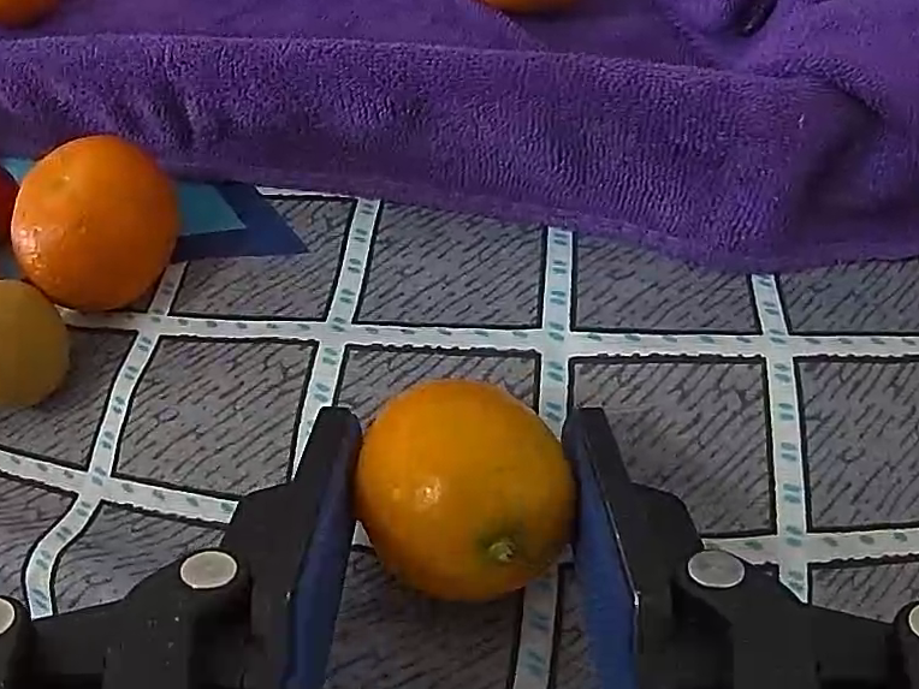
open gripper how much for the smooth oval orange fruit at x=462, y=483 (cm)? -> 2.9 cm
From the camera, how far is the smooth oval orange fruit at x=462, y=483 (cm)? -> 9.4 cm
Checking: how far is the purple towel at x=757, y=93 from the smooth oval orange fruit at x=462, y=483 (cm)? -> 8.7 cm
